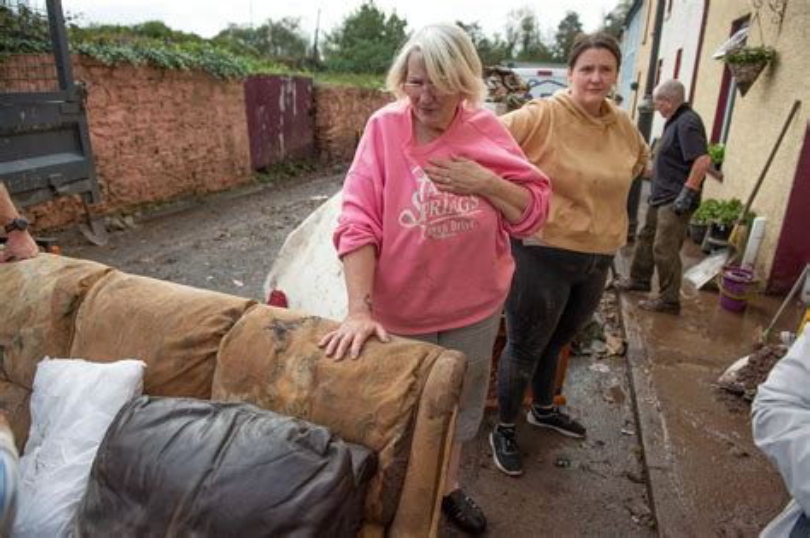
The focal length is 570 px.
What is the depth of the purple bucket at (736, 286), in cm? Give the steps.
Opposite edges: (736, 265), (736, 313)
Physical size ≈ 39.1 cm
Apparent size = 313 - 265 = 48 px
Depth = focal length × physical size / apparent size = 570 × 39.1 / 48 = 464.3 cm
